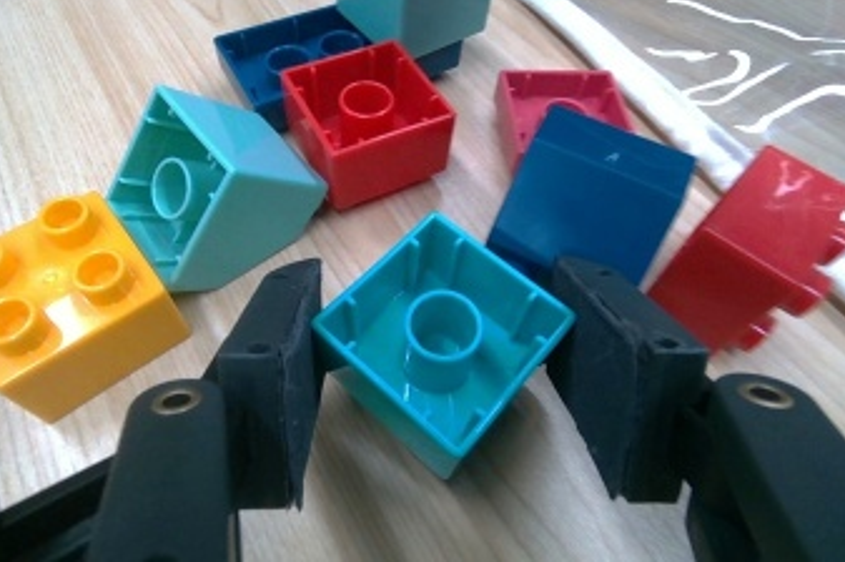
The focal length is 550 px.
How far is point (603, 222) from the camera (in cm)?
10.5
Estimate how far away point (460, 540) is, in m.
0.098
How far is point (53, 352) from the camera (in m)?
0.094
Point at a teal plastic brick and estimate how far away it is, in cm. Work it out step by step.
Pixel: (440, 329)
Edge pixels: (371, 411), (495, 257)
Apparent size = √((495 - 371)² + (411 - 257)²) = 198 px
Physical size ≈ 3.1 cm
Distance = focal length · physical size / apparent size = 550 · 3.1 / 198 = 8.6 cm
